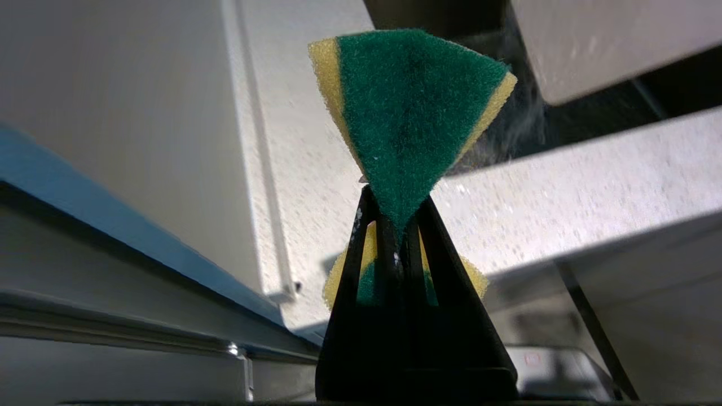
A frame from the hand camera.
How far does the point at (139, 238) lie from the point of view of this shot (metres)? ~0.149 metres
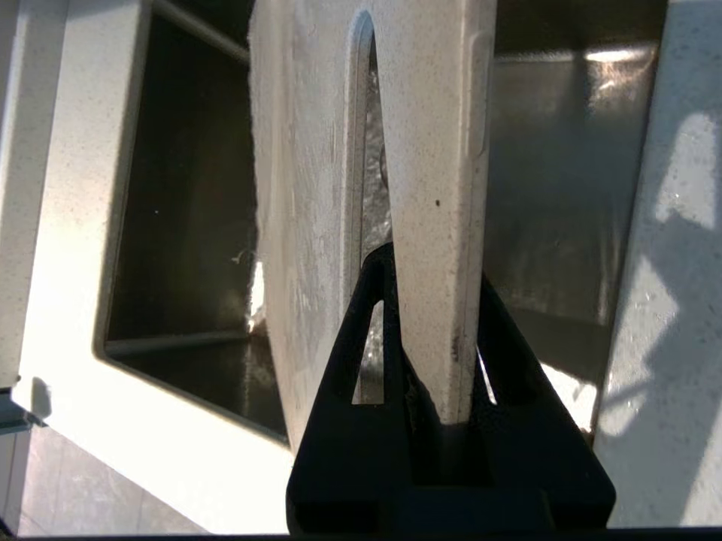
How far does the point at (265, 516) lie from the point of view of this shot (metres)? ~0.373 metres
